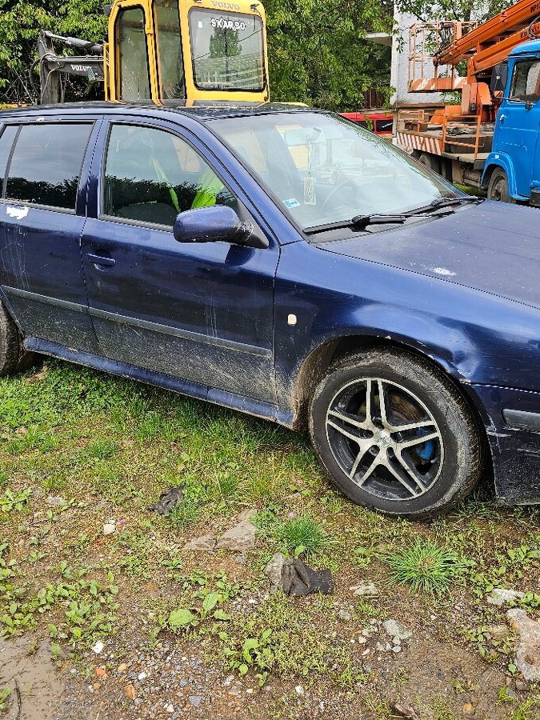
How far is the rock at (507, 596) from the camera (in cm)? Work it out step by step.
Edges: (487, 595), (521, 598)
Physical size ~ 13.1 cm
Size in the image = sqrt((521 - 487)**2 + (598 - 595)**2) = 34 px
Focal length ~ 700 px
Distance = focal length * physical size / size in the image = 700 * 13.1 / 34 = 269.7 cm
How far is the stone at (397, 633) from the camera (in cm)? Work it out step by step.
Edges: (388, 619), (404, 640)
Physical size ~ 9.9 cm
Size in the image = sqrt((404 - 388)**2 + (640 - 619)**2) = 26 px
Distance = focal length * physical size / size in the image = 700 * 9.9 / 26 = 266.5 cm
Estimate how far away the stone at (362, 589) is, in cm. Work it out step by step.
Edges: (352, 592), (377, 589)
Physical size ~ 10.2 cm
Size in the image = sqrt((377 - 352)**2 + (592 - 589)**2) = 25 px
Distance = focal length * physical size / size in the image = 700 * 10.2 / 25 = 285.6 cm
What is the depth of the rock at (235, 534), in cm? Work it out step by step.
Edges: (242, 512), (242, 551)
Physical size ~ 17.8 cm
Size in the image = 551 - 512 = 39 px
Distance = focal length * physical size / size in the image = 700 * 17.8 / 39 = 319.5 cm
